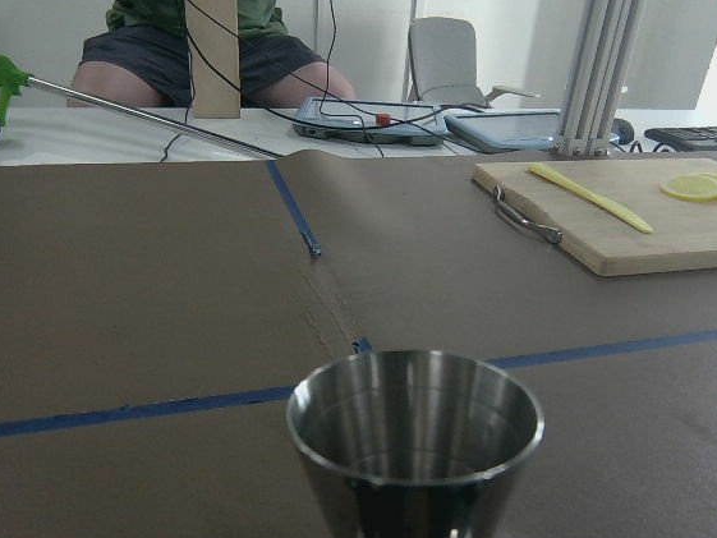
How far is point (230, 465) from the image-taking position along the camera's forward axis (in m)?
0.27

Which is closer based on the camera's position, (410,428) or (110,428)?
(410,428)

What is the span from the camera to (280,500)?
0.26m

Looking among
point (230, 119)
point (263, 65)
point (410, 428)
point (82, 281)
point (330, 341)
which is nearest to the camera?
point (410, 428)

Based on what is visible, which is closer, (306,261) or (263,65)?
(306,261)

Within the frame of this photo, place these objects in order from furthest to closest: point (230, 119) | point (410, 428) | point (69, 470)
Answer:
point (230, 119)
point (69, 470)
point (410, 428)

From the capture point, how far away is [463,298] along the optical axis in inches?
16.70

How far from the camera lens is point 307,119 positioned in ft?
3.75

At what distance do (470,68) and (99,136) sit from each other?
1700 mm

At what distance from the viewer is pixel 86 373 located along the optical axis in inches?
12.75

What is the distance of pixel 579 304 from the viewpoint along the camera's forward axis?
1.397ft

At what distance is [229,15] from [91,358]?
0.96 meters

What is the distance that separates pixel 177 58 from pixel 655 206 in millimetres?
1158

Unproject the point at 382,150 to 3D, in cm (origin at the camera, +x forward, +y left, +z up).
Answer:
(109.9, -4.5, 21.8)

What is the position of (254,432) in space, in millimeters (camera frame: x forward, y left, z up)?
(292, 51, -81)

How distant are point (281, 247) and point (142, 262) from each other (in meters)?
0.11

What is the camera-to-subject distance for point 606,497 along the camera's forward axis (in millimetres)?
269

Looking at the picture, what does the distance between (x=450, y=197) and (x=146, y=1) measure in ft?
3.73

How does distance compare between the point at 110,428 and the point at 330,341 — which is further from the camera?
the point at 330,341

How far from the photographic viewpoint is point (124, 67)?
4.374ft

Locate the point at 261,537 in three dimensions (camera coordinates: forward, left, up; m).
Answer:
(0.240, 0.040, -0.110)

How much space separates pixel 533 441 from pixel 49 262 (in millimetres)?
386

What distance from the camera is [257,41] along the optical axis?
148.1cm
